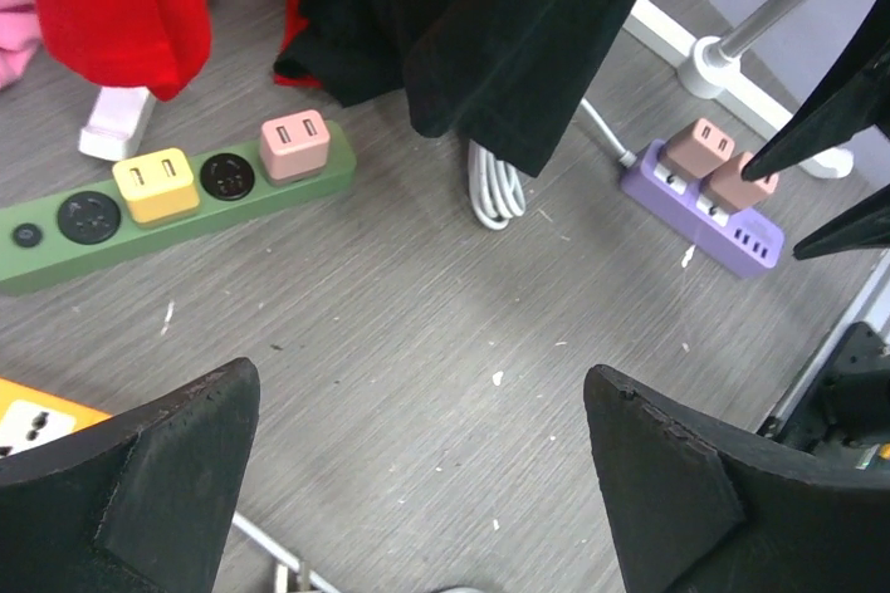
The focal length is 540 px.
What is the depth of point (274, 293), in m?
0.391
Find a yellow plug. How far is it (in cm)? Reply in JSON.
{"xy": [152, 176], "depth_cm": 31.1}
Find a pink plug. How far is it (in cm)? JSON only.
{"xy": [733, 194], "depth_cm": 47.4}
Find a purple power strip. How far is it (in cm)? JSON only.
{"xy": [741, 239], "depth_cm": 49.2}
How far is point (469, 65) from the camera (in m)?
0.232
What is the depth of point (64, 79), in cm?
38.7
